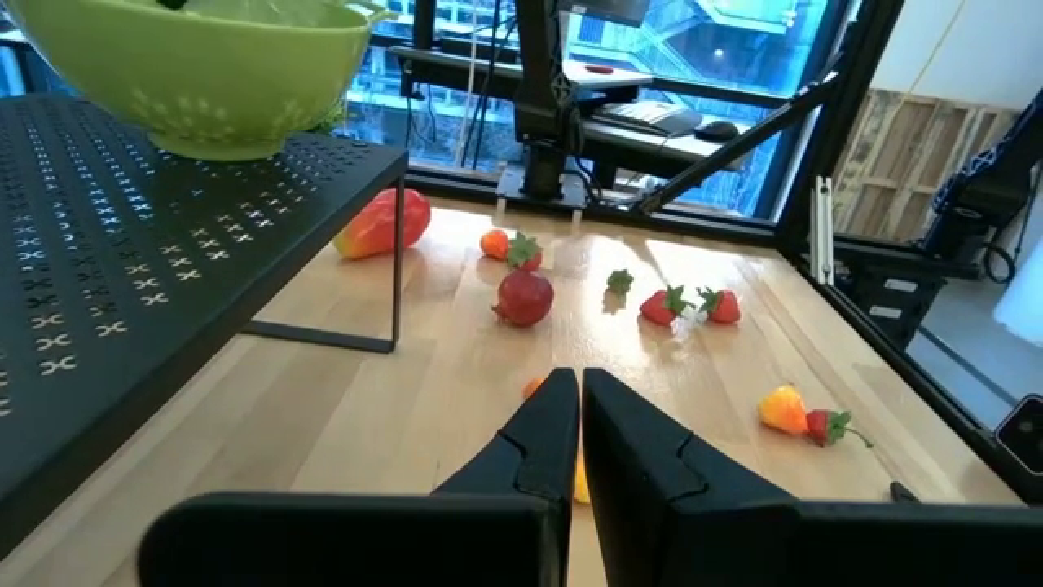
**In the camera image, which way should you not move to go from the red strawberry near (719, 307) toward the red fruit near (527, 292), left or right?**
Right

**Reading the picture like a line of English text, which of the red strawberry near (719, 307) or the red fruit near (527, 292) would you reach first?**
The red fruit

